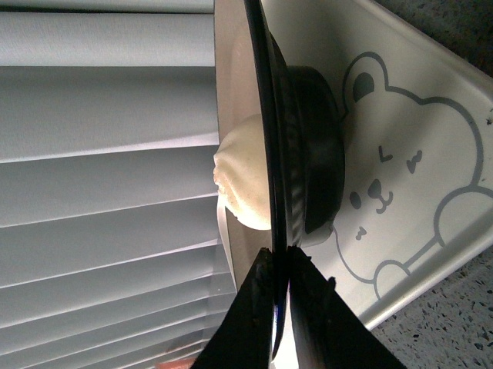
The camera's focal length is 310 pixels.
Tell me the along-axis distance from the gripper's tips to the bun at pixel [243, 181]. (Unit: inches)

Approximately 2.5 inches.

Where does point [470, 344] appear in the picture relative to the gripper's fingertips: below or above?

Below.

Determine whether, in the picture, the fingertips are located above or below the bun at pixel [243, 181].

Below.

